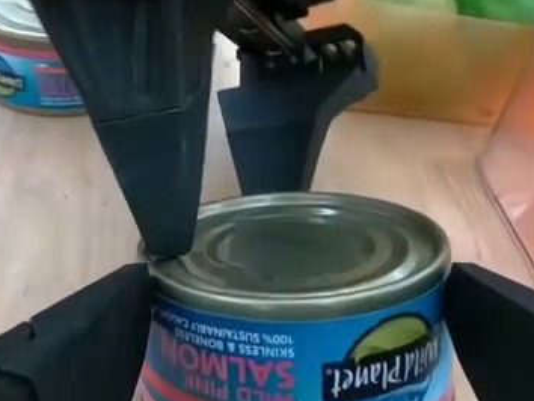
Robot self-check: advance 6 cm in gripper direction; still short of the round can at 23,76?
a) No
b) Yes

b

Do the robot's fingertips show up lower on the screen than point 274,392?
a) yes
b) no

b

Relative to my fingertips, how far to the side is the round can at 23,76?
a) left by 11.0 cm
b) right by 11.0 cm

a

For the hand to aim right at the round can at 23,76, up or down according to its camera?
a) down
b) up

b

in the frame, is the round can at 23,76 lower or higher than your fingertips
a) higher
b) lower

a

